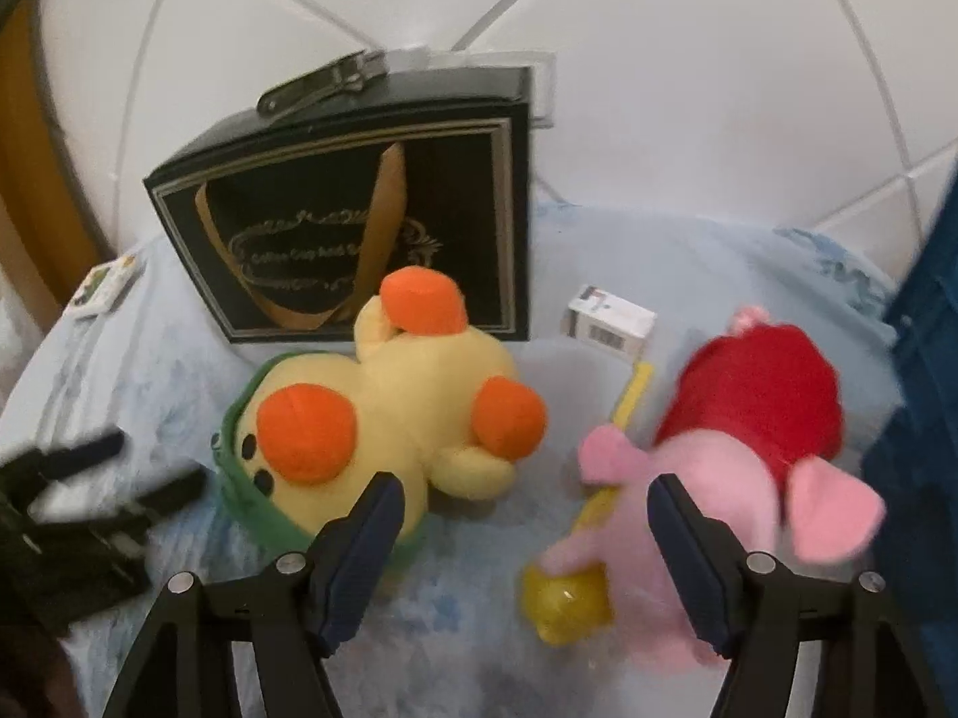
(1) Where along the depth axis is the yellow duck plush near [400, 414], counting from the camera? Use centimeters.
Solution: 17.8 cm
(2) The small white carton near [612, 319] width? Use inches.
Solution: 1.5 in
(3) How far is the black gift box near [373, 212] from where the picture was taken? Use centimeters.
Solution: 20.3 cm
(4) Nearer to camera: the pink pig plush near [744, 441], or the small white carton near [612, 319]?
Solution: the pink pig plush
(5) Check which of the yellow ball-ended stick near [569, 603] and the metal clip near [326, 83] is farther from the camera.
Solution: the metal clip
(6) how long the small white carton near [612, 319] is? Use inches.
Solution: 2.4 in
